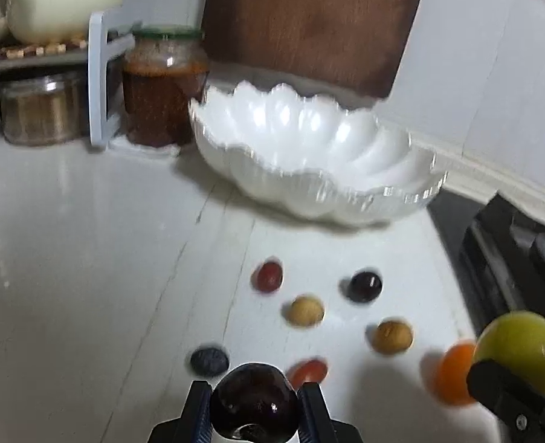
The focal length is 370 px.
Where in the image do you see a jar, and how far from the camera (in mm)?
[165,92], 388 mm

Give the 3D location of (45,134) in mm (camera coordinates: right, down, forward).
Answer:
(-281, -125, 402)

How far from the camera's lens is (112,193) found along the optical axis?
1.127 feet

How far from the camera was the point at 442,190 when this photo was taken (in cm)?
50.7

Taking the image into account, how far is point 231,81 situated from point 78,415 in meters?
0.488

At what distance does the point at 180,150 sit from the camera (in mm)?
436

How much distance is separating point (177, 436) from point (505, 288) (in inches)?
14.41

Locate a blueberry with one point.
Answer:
(209, 359)

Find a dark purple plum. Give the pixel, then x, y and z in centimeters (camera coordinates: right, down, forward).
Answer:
(255, 411), at (-0.5, 5.6, 9.9)

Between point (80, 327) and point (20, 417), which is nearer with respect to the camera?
point (20, 417)

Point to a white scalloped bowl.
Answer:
(319, 162)

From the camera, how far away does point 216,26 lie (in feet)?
1.499

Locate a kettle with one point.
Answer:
[65, 2]

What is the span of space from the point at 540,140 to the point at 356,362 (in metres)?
0.541

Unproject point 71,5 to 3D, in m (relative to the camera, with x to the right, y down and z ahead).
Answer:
(-0.223, -0.268, 0.337)

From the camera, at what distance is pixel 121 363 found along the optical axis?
19.7 centimetres

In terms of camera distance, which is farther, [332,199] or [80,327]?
[332,199]

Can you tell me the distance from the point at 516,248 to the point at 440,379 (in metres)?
0.198

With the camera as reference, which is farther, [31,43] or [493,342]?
[31,43]

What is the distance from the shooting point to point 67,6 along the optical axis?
1.096 feet

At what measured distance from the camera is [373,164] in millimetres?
479

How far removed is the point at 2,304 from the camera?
21.0cm
